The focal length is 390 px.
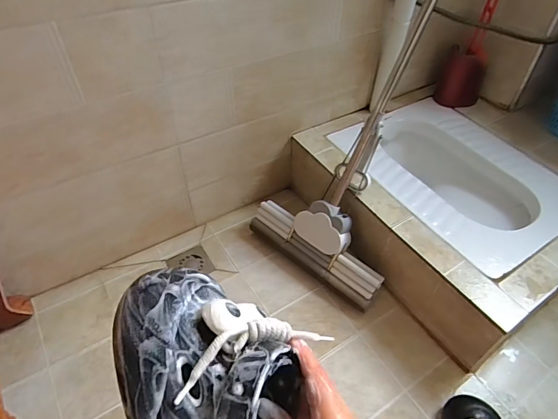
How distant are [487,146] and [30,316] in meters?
1.242

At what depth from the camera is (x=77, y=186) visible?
845mm

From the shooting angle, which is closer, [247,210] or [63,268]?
[63,268]

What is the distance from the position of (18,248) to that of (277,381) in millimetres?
748

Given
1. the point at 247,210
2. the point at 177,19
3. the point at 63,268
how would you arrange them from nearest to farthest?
the point at 177,19
the point at 63,268
the point at 247,210

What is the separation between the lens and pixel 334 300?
3.104 ft

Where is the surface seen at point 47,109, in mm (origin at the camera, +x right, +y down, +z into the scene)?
(-410, -177, 710)

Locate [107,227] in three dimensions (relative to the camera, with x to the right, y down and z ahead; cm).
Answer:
(-41.4, 4.4, 95.9)

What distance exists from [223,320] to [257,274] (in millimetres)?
685

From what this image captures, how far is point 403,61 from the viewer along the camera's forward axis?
2.673 ft

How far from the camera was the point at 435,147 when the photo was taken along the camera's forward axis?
116.4 centimetres

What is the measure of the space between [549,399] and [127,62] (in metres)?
1.073

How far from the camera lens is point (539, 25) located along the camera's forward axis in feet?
3.494

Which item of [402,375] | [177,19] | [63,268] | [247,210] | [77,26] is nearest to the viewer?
[77,26]

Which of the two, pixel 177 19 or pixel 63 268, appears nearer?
pixel 177 19

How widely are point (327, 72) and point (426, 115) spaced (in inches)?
14.42

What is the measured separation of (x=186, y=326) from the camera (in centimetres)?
30.4

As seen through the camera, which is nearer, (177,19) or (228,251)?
(177,19)

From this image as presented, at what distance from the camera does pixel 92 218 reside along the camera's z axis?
3.013ft

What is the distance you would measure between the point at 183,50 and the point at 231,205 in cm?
46.6

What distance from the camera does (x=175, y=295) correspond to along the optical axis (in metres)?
0.316

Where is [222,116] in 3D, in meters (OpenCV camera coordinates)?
(-0.131, -0.219, 0.918)

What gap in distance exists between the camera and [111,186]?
0.888m
